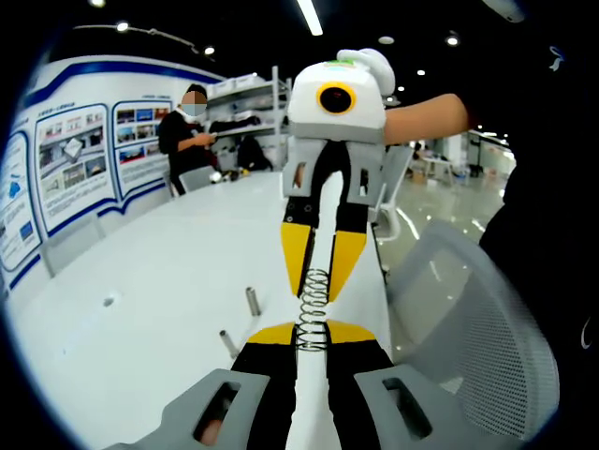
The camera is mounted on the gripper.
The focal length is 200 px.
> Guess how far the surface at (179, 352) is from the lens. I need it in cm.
22.1 cm
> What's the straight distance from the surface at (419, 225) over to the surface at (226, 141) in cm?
285.7 cm
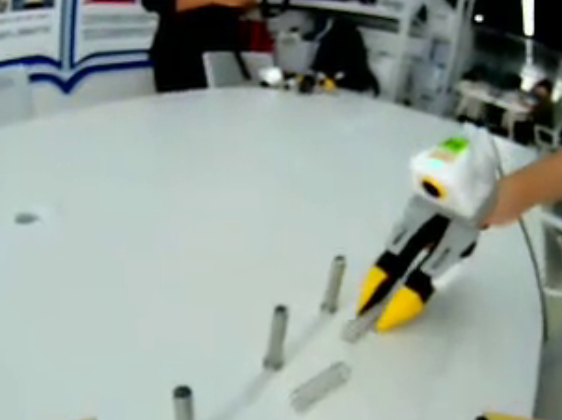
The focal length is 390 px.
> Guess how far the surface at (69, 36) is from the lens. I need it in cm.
188.3 cm
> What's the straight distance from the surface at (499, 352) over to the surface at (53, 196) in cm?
61.1 cm
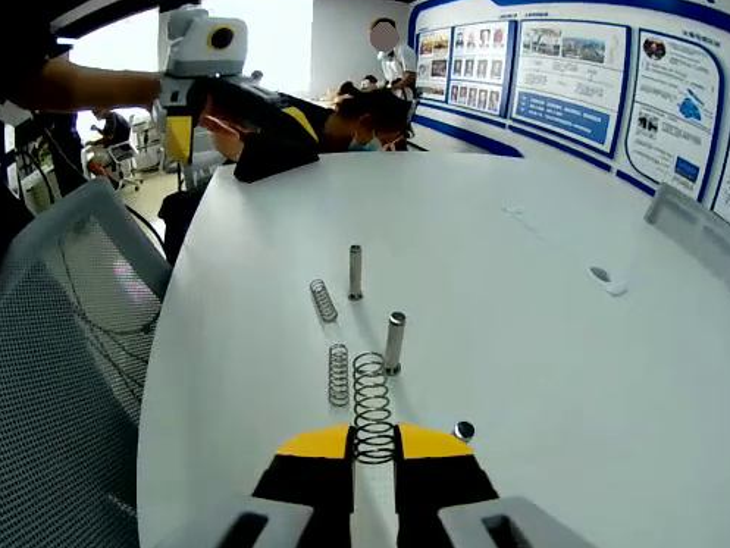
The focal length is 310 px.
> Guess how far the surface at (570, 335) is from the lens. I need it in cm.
28.0 cm
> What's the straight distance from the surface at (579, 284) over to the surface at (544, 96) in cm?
256.3 cm
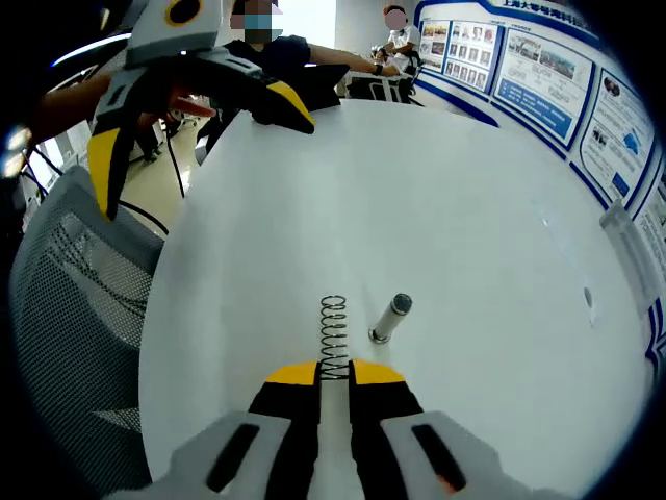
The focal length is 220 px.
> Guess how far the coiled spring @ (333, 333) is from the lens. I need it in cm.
15.8 cm
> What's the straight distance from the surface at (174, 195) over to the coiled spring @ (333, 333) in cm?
204.4 cm
